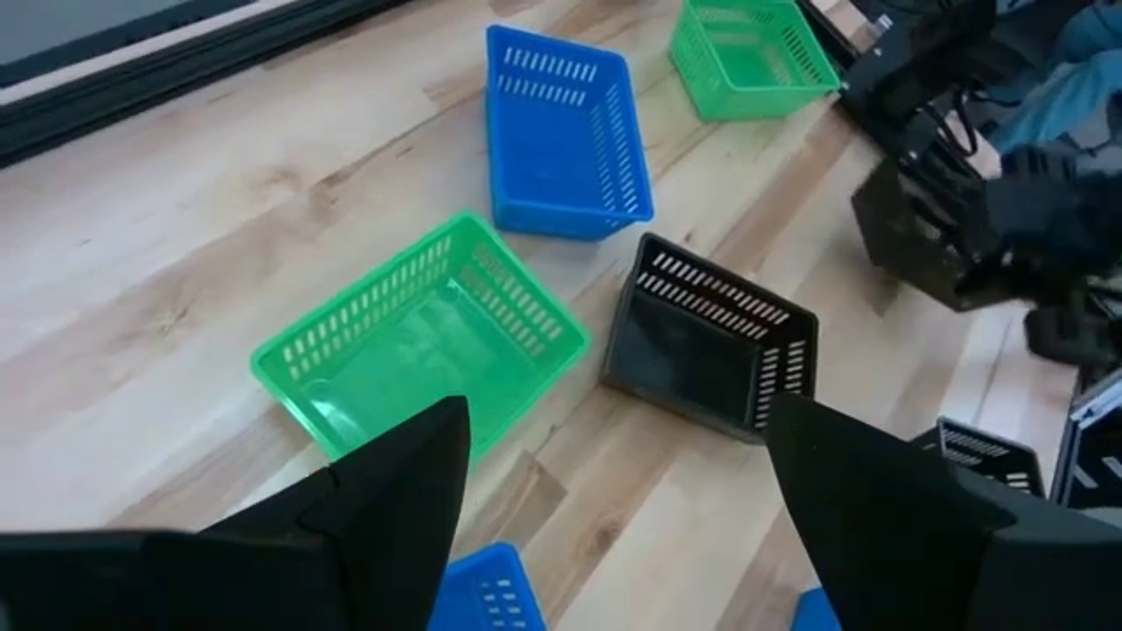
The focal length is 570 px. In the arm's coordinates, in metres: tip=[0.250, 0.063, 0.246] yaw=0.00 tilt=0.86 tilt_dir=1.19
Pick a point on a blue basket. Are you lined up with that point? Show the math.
Blue basket: pixel (570, 184)
Where the gripper would land if lowered vertically: (408, 529)
Error right in the image ≈ 0.096 m
Error up in the image ≈ 0.267 m
Image right, in the arm's axes = (cos(yaw), sin(yaw)) = (cos(0.00), sin(0.00)) = (1.000, 0.000)
Image up, in the arm's axes = (-sin(yaw), cos(yaw)) = (0.000, 1.000)
Move = error right × image right + error up × image up = 0.096 × (1.000, 0.000) + 0.267 × (0.000, 1.000) = (0.096, 0.267) m
Goal = tip + move = (0.250, 0.063) + (0.096, 0.267) = (0.346, 0.330) m
Distance to move = √(0.096² + 0.267²) = 0.284 m
Lined up (within 0.02 m)? 0.284 ≥ 0.02, so no
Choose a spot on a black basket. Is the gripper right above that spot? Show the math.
Black basket: pixel (714, 342)
Where the gripper would land if lowered vertically: (408, 529)
Error right in the image ≈ 0.223 m
Error up in the image ≈ 0.150 m
Image right, in the arm's axes = (cos(yaw), sin(yaw)) = (cos(0.00), sin(0.00)) = (1.000, 0.000)
Image up, in the arm's axes = (-sin(yaw), cos(yaw)) = (0.000, 1.000)
Move = error right × image right + error up × image up = 0.223 × (1.000, 0.000) + 0.150 × (0.000, 1.000) = (0.223, 0.150) m
Goal = tip + move = (0.250, 0.063) + (0.223, 0.150) = (0.473, 0.213) m
Distance to move = √(0.223² + 0.150²) = 0.269 m
Lined up (within 0.02 m)? 0.269 ≥ 0.02, so no
